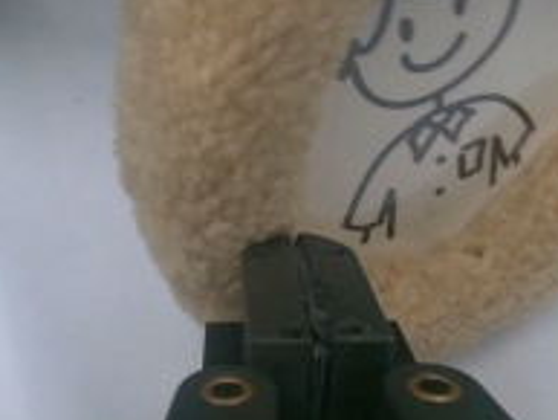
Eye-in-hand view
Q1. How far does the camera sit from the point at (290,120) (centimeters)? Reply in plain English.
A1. Maybe 10.1 centimetres.

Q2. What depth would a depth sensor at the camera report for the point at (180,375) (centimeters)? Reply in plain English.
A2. I'd say 15.3 centimetres.

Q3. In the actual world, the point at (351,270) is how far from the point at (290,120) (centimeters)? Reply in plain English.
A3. My estimate is 2.7 centimetres.

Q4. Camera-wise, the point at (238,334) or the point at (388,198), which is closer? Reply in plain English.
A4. The point at (238,334) is nearer.

